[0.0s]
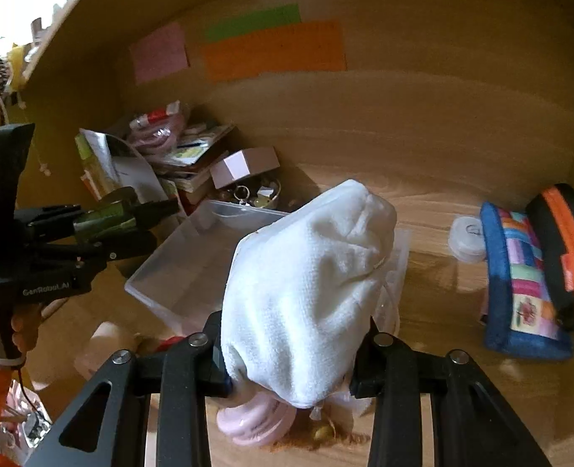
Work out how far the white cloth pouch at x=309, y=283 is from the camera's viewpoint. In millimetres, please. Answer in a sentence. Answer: From the viewpoint of this photo, the white cloth pouch at x=309, y=283 is 73 millimeters away.
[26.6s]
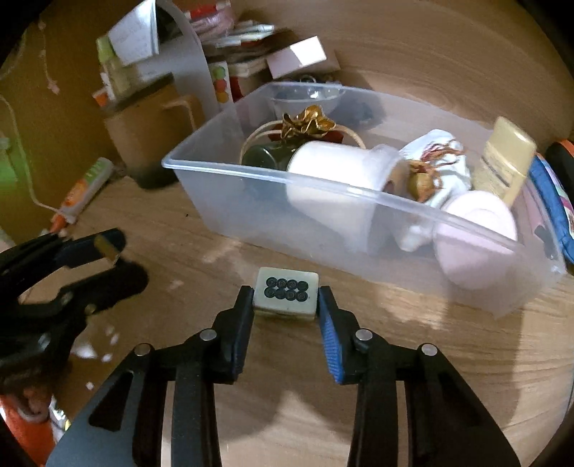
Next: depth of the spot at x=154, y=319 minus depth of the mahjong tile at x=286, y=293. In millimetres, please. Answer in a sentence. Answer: Along the optical axis, the spot at x=154, y=319 is offset behind the mahjong tile at x=286, y=293 by 25 millimeters.
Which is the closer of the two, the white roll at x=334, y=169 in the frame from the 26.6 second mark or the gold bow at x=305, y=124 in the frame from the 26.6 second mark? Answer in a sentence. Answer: When the white roll at x=334, y=169 in the frame from the 26.6 second mark and the gold bow at x=305, y=124 in the frame from the 26.6 second mark are compared by distance to the camera, the closer is the white roll.
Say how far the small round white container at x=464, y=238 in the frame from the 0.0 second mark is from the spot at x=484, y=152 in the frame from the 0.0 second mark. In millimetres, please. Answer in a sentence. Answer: The small round white container at x=464, y=238 in the frame from the 0.0 second mark and the spot at x=484, y=152 in the frame from the 0.0 second mark sit about 112 millimeters from each other.
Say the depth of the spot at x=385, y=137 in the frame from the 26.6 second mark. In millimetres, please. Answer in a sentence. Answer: The spot at x=385, y=137 in the frame from the 26.6 second mark has a depth from the camera of 202 millimeters.
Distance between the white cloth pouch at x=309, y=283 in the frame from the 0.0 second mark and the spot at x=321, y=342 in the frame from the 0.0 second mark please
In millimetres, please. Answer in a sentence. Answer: Measured in 3D, the distance from the white cloth pouch at x=309, y=283 in the frame from the 0.0 second mark to the spot at x=321, y=342 in the frame from the 0.0 second mark is 17 millimeters.
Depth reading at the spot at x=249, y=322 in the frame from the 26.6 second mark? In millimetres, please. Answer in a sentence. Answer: The range from the camera to the spot at x=249, y=322 in the frame from the 26.6 second mark is 99 millimeters.
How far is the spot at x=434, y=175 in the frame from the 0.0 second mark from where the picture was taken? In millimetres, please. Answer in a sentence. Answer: The spot at x=434, y=175 in the frame from the 0.0 second mark appears at a camera distance of 290 millimeters.
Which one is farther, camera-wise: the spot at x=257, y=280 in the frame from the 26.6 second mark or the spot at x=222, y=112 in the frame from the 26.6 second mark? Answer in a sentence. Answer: Of the spot at x=257, y=280 in the frame from the 26.6 second mark and the spot at x=222, y=112 in the frame from the 26.6 second mark, the one with the larger depth is the spot at x=222, y=112 in the frame from the 26.6 second mark.
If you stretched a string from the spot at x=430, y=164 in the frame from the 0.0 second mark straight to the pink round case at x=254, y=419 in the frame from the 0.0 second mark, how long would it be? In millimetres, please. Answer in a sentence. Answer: The Euclidean distance from the spot at x=430, y=164 in the frame from the 0.0 second mark to the pink round case at x=254, y=419 in the frame from the 0.0 second mark measures 330 millimeters.
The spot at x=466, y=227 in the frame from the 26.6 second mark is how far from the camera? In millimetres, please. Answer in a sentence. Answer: From where the picture was taken, the spot at x=466, y=227 in the frame from the 26.6 second mark is about 70 millimeters away.
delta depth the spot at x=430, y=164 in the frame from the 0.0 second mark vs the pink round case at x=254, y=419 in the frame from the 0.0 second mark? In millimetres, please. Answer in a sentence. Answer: How much farther the spot at x=430, y=164 in the frame from the 0.0 second mark is than the pink round case at x=254, y=419 in the frame from the 0.0 second mark from the camera: 140 millimeters.
